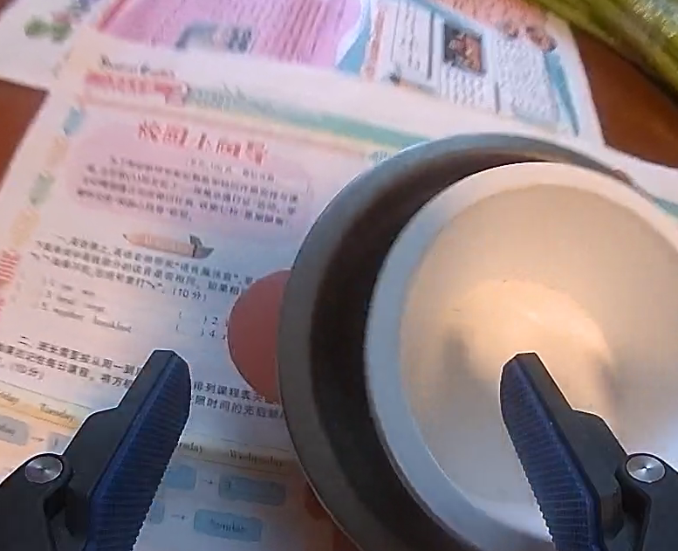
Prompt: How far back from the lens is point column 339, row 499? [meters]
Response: 0.120

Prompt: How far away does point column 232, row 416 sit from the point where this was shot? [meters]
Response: 0.183

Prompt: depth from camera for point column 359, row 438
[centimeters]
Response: 12.4

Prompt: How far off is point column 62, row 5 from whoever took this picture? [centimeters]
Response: 26.4

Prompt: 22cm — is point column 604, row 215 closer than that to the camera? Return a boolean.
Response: true

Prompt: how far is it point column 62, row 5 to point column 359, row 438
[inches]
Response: 11.7

